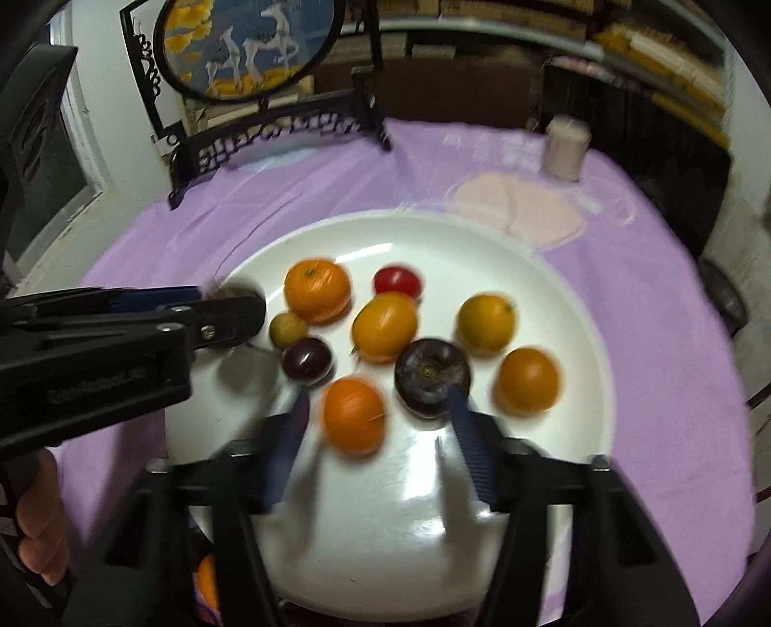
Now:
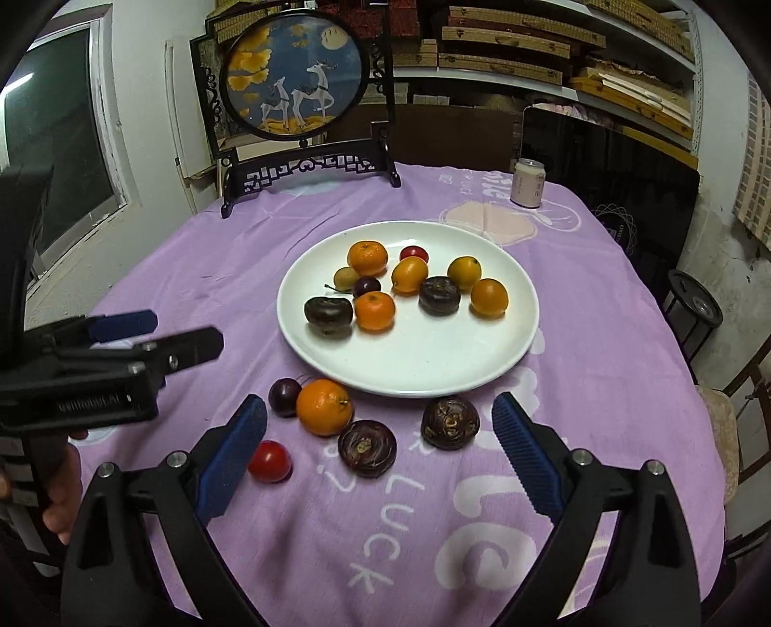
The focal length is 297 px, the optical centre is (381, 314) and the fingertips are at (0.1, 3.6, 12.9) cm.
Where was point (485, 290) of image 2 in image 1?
[525, 376]
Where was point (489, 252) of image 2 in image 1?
[528, 274]
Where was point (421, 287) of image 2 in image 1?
[404, 361]
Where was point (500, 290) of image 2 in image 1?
[549, 374]
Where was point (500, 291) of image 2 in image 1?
[548, 376]
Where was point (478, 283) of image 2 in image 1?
[511, 355]
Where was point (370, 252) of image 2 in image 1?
[317, 285]
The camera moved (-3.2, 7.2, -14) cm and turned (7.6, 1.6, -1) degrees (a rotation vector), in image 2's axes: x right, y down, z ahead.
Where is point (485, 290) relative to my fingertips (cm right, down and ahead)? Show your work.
Same point in image 1: (525, 376)
Lens distortion: large, but it mostly cancels out here
Corrected for the turn = (525, 376) rotated by (-7.6, -1.6, 1) degrees = (519, 420)
Parallax in y = 420 - 290 = 130 px
Pixels from centre = 420 - 314 = 106 px
Depth = (focal length · move down - pixels from centre · move ahead) / parallax = (297 · 7.2 - 106 · (-14)) / 130 = (2138.4 - (-1484)) / 130 = 3622.4 / 130 = 27.9 cm
Right of the camera ≈ 10.2 cm
Down from the camera ≈ -2.4 cm
From the fingertips = (right, down, depth) - fingertips = (10.2, -2.4, 27.9) - (0.1, 3.6, 12.9) = (10.1, -6.0, 15.0) cm
If I closed now, would that point be between the fingertips? no
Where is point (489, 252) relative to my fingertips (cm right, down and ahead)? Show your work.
Same point in image 1: (528, 274)
Lens distortion: small
Corrected for the turn = (528, 274) rotated by (-7.6, -1.6, 1) degrees = (517, 316)
Parallax in y = 316 - 252 = 64 px
Pixels from centre = 316 - 314 = 2 px
Depth = (focal length · move down - pixels from centre · move ahead) / parallax = (297 · 7.2 - 2 · (-14)) / 64 = (2138.4 - (-28)) / 64 = 2166.4 / 64 = 33.9 cm
Right of the camera ≈ 13.1 cm
Down from the camera ≈ -7.5 cm
From the fingertips = (right, down, depth) - fingertips = (13.1, -7.5, 33.9) - (0.1, 3.6, 12.9) = (13.0, -11.1, 21.0) cm
If I closed now, would that point be between the fingertips? no
